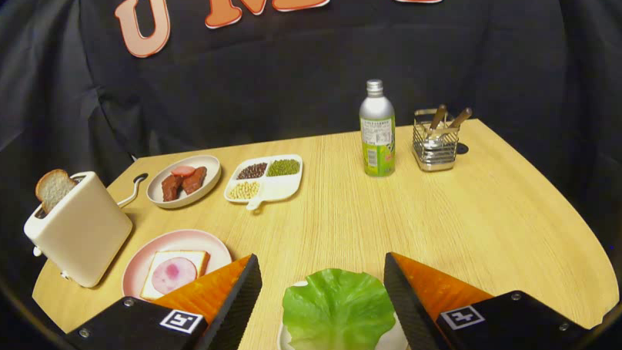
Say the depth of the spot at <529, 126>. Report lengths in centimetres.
I'd say 59.7 centimetres.
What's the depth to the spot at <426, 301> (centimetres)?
Approximately 8.6 centimetres.
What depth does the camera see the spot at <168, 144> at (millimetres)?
About 958 millimetres from the camera.
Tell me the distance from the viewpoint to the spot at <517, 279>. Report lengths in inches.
It's about 8.4 inches away.
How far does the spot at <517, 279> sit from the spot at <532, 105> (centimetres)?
Approximately 69.3 centimetres.
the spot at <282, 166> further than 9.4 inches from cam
Yes.
